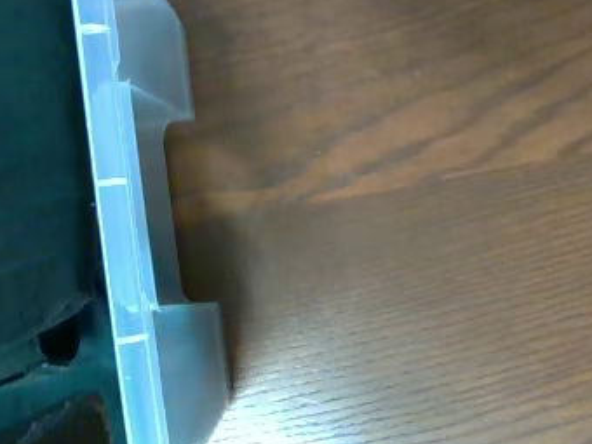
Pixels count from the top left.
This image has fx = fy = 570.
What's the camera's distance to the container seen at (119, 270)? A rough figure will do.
8 inches

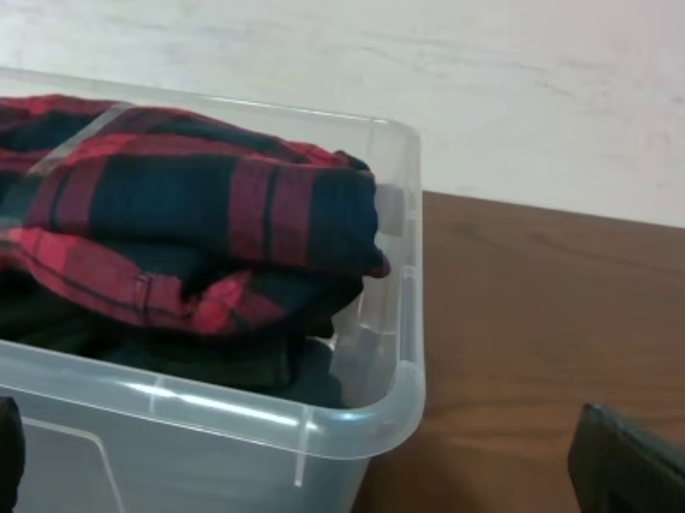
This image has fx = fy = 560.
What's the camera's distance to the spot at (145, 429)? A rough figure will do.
7 inches

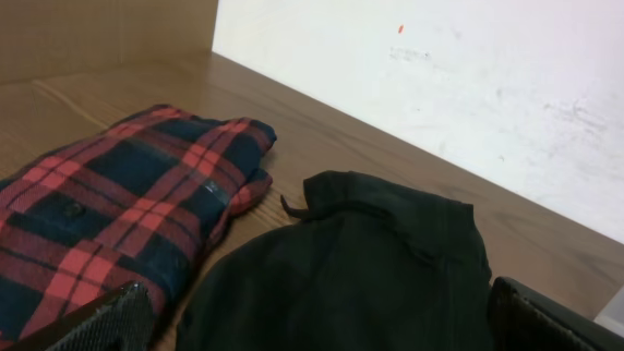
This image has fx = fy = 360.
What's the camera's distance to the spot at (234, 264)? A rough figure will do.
10 inches

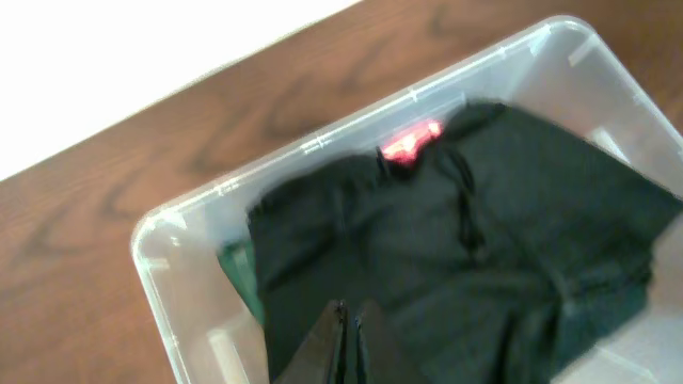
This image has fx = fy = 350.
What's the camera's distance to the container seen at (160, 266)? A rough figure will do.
10 inches

